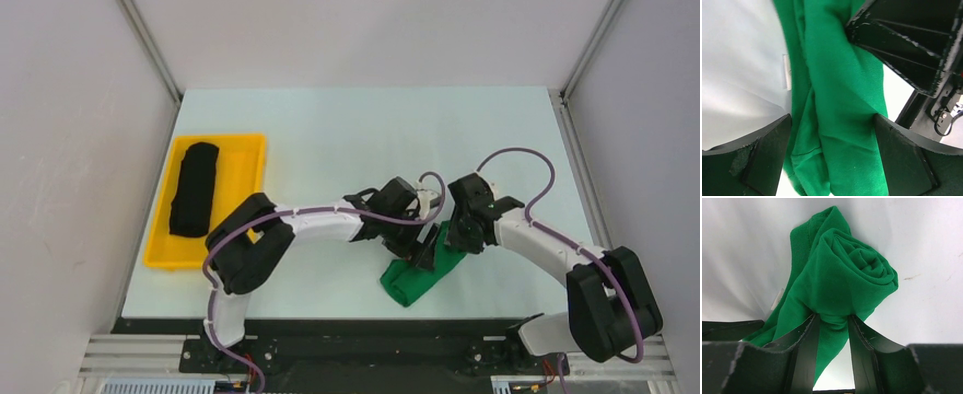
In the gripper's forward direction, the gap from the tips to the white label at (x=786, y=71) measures 1 inch.
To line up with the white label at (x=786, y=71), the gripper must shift left.
